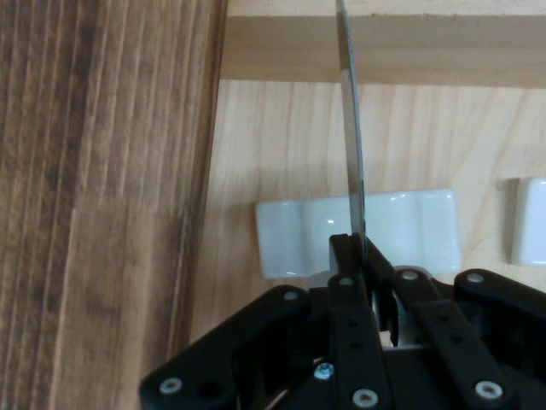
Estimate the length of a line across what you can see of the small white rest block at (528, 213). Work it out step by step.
True size ≈ 4.2 cm
Edges: (528, 178), (528, 265)
Size in the image = 265 - 178 = 87 px
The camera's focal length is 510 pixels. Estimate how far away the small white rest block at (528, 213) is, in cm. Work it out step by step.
Distance = focal length · true size / size in the image = 510 · 4.2 / 87 = 24.6 cm
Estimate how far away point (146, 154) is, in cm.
19.9
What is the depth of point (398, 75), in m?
0.267
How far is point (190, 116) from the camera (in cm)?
19.5
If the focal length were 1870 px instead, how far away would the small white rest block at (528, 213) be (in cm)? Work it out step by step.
Distance = focal length · true size / size in the image = 1870 · 4.2 / 87 = 90.3 cm
